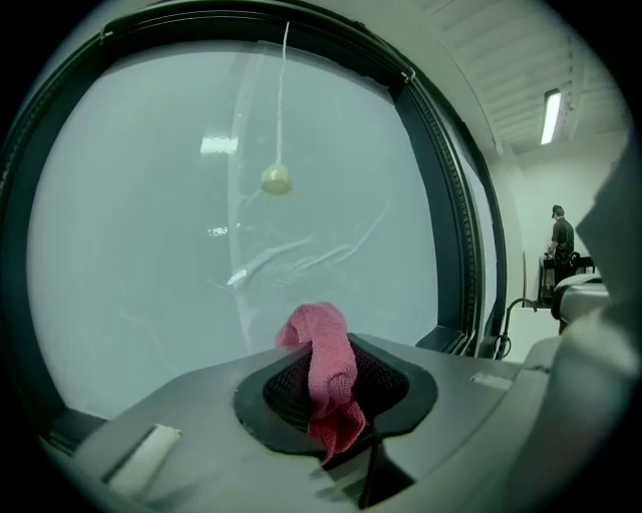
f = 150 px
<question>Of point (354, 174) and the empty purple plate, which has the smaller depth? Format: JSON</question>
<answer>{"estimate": null}</answer>
<question>What's the depth to point (419, 189)? Use m. Format: JSON</question>
<answer>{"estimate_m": 0.276}</answer>
